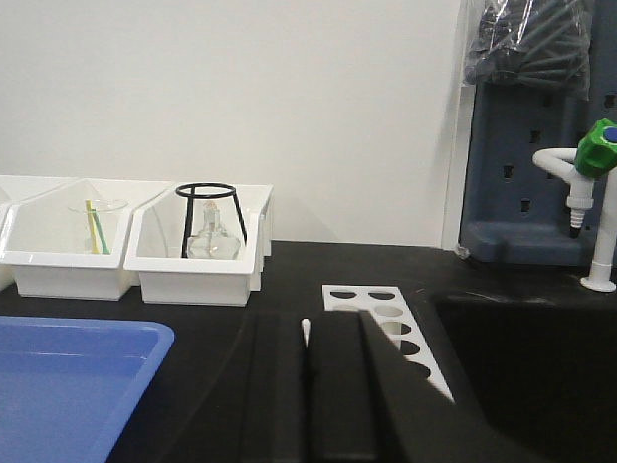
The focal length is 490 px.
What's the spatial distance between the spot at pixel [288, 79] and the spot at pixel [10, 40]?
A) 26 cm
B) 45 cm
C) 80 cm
B
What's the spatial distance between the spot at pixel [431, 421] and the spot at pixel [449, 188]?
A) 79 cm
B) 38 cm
A
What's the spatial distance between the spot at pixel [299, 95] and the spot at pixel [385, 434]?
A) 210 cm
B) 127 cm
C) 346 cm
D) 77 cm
D
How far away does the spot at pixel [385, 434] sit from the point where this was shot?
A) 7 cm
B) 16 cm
A
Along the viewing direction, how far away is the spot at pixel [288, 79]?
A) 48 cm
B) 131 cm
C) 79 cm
C
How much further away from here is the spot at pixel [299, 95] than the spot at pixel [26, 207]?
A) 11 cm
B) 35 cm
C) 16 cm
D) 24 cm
C
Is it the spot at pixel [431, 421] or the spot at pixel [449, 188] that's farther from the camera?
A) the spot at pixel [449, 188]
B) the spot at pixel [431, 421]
A
